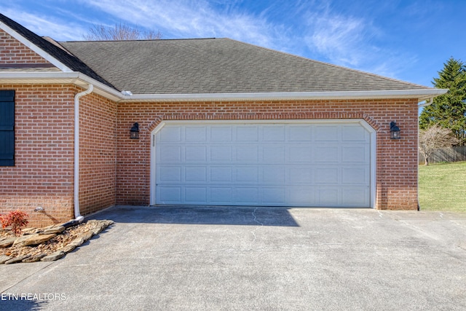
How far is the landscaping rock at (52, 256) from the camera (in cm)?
400.8
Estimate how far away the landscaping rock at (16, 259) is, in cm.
394.9
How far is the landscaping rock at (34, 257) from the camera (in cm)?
397.7
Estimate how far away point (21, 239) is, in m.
4.656
